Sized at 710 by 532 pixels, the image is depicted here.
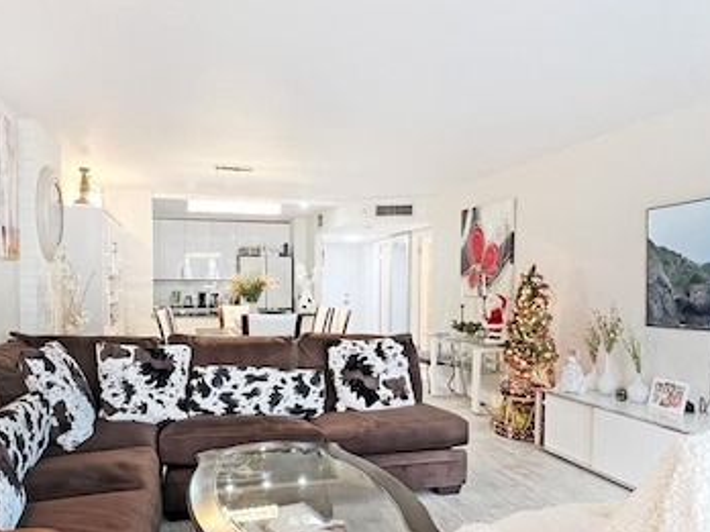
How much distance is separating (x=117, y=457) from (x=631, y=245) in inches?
142

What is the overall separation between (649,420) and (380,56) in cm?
256

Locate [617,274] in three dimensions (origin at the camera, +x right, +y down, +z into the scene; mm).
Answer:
(1896, 83, 4202)

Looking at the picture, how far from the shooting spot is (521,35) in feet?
8.78

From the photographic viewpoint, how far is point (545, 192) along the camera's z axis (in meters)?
5.02

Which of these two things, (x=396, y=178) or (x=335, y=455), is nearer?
(x=335, y=455)

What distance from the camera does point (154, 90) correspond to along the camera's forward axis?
328 cm

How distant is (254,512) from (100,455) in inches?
39.5

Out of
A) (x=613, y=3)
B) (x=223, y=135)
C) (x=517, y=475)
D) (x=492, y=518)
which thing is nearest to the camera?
(x=613, y=3)

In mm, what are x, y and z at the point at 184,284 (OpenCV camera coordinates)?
(-2915, 341, 9147)

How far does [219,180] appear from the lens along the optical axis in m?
6.00

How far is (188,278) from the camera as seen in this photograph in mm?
9092

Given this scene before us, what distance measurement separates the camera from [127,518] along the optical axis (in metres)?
1.75

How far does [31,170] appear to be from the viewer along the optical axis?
387cm

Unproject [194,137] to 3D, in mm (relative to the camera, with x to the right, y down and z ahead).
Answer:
(-1265, -984, 4304)

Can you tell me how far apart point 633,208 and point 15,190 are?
169 inches

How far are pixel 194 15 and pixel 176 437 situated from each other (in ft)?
6.66

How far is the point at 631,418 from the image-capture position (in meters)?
3.43

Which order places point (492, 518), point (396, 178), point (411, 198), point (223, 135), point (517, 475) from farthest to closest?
point (411, 198), point (396, 178), point (223, 135), point (517, 475), point (492, 518)

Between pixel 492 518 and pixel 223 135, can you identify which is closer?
pixel 492 518

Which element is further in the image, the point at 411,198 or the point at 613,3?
the point at 411,198

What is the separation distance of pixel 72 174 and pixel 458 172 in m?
3.86

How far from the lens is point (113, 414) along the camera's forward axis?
9.85 ft
